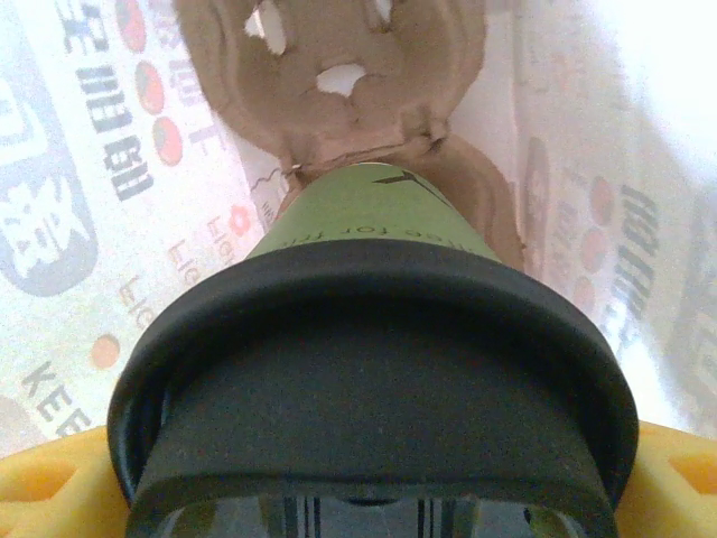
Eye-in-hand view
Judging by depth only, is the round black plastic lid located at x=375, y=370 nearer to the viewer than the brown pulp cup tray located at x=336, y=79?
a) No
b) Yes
b)
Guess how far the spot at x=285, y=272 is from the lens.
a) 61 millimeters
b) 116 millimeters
a)
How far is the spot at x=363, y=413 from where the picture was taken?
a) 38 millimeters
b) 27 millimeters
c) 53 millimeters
c)
